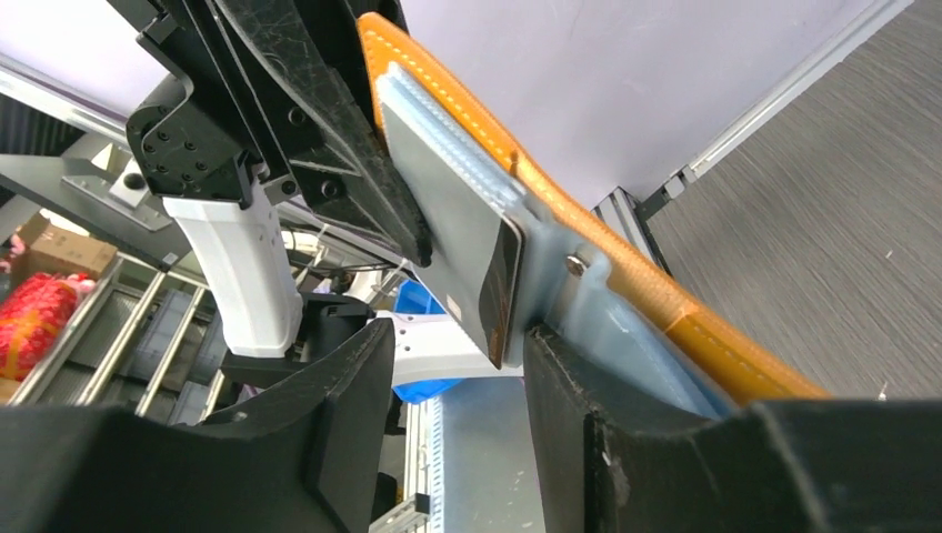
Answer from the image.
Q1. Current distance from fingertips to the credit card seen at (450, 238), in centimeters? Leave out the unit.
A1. 3.5

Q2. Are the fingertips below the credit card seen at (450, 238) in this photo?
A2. yes

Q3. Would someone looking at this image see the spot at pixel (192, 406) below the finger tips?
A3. yes

